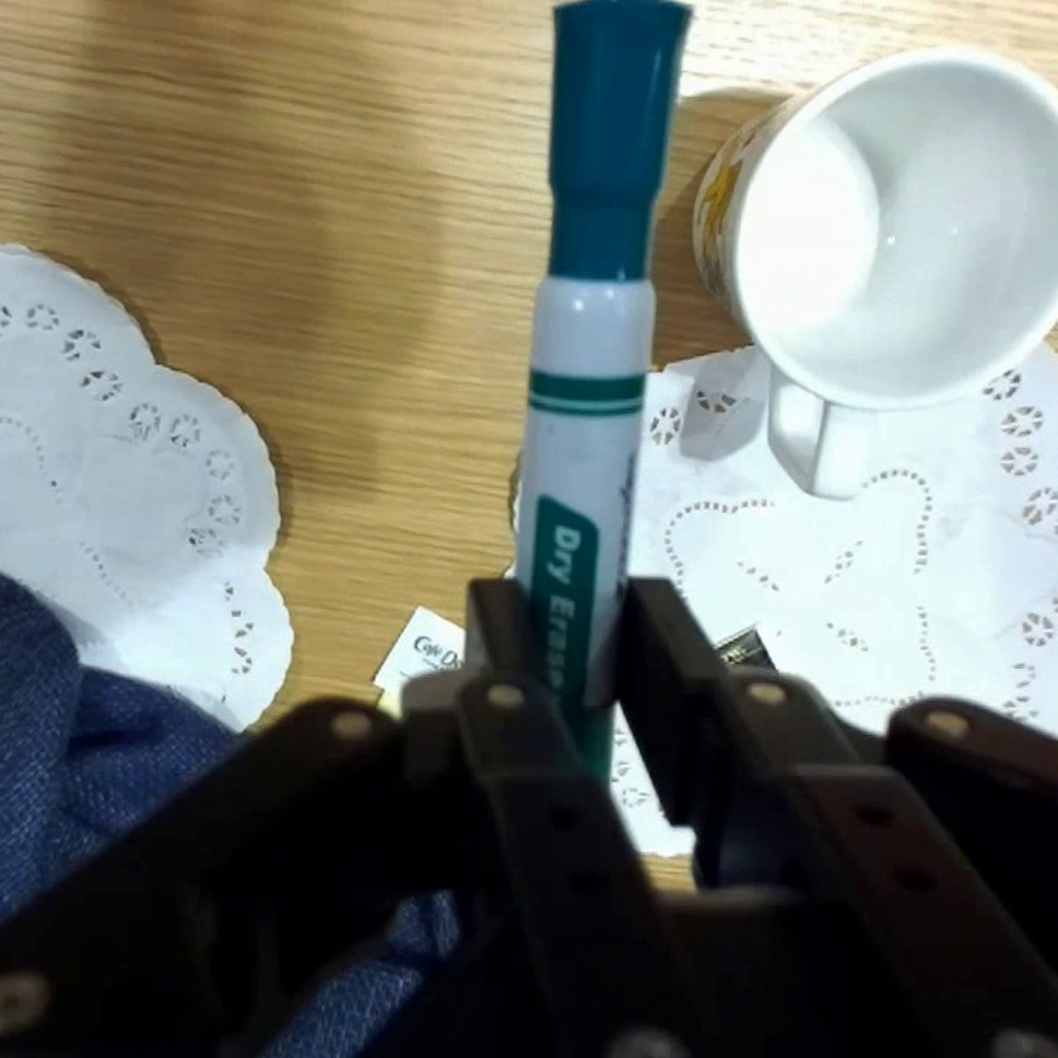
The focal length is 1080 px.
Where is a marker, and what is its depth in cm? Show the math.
Location: (594, 338)
Endpoints: (529, 378), (642, 390)
Size in the image = √((642 - 529)² + (390 - 378)²) = 114 px
Actual size ≈ 1.6 cm
Distance from the camera = focal length · actual size / size in the image = 1080 · 1.6 / 114 = 15.2 cm
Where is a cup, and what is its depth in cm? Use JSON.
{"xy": [908, 243], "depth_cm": 35.4}
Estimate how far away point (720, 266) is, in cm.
31.3
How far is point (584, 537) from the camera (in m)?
0.157
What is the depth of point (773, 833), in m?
0.102
